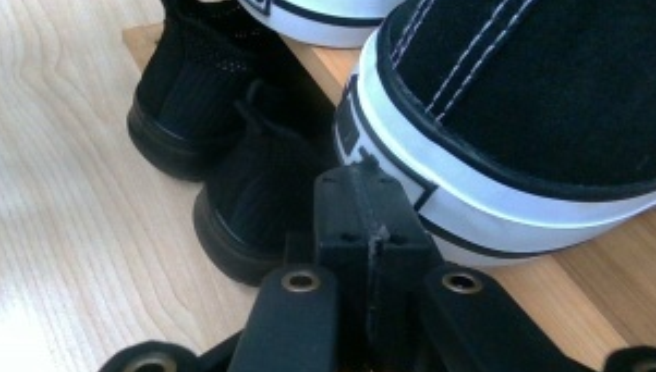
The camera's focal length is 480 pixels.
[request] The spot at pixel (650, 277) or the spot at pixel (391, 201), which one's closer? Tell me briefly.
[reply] The spot at pixel (391, 201) is in front.
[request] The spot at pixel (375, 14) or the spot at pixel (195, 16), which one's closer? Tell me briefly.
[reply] The spot at pixel (375, 14) is in front.
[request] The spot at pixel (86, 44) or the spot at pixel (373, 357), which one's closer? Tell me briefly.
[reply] The spot at pixel (373, 357) is in front.
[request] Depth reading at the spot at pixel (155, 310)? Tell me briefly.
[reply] Depth: 11.1 inches.
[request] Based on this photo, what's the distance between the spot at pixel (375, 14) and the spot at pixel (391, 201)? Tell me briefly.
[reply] Approximately 3.0 inches.
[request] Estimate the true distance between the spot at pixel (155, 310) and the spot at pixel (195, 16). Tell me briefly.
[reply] Just about 6.9 inches.
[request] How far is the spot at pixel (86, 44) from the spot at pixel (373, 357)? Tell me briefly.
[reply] Somewhere around 15.3 inches.
